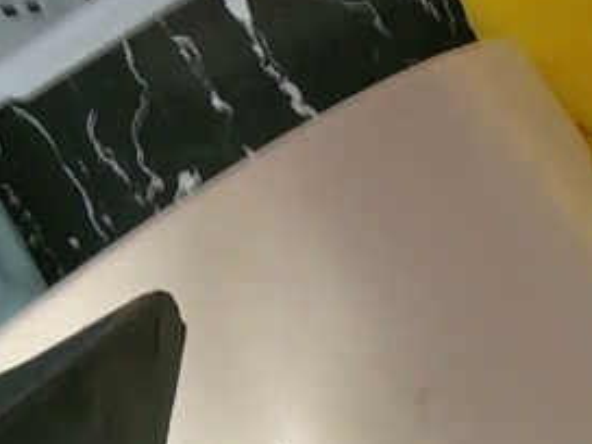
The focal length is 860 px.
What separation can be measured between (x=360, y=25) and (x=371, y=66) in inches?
0.78

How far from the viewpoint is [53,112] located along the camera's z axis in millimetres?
480

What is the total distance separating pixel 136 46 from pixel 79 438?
361mm

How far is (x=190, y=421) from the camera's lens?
0.172m

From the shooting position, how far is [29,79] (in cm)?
35.3

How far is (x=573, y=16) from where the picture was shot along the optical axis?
0.921ft

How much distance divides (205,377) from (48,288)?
14.06 inches

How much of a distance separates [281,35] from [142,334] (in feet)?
0.983

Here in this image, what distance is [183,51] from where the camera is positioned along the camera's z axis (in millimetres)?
440

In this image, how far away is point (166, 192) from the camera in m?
0.464

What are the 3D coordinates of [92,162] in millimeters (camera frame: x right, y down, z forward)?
(-107, -32, 478)

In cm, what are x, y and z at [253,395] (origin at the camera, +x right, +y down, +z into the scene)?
(-0.8, 3.4, 17.1)

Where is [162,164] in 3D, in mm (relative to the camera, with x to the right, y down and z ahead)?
(-68, -30, 461)

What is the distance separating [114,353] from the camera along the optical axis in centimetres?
12.7

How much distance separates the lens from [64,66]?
0.350 metres

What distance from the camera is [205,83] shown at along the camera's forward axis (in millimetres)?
440
